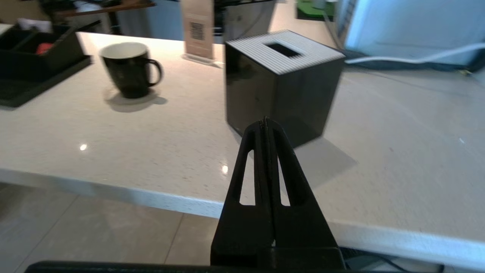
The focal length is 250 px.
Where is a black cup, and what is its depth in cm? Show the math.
Position in the image: (129, 71)
Endpoints: (117, 43), (149, 93)
Size in pixels = √((149 − 117)² + (93 − 43)²) = 59 px
True size ≈ 11.9 cm
Depth = focal length × true size ÷ size in pixels = 250 × 11.9 ÷ 59 = 50.4 cm
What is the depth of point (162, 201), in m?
0.341
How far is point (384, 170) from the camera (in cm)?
37.4
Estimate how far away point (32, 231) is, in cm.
116.9
